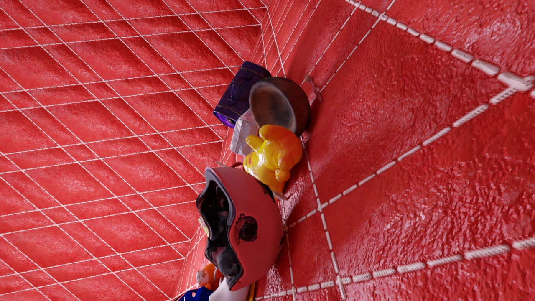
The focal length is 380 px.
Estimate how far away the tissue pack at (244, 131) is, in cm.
115.7
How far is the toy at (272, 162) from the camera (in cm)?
88.3
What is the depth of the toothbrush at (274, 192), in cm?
86.4
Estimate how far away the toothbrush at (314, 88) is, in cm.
92.2
